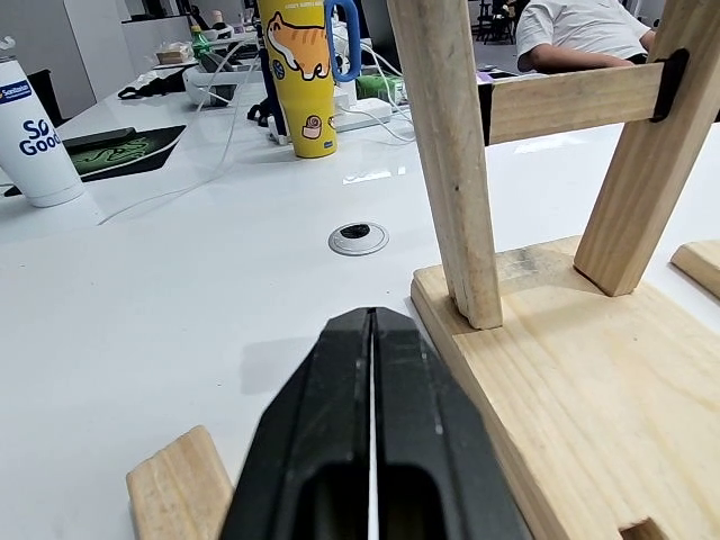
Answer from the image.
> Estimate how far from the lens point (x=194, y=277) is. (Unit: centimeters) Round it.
30 cm
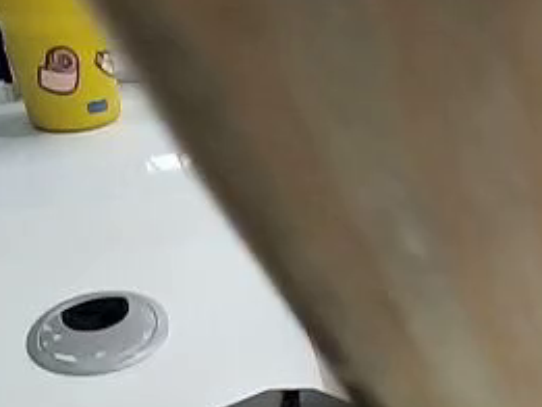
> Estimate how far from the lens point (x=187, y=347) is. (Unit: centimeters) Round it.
26 cm
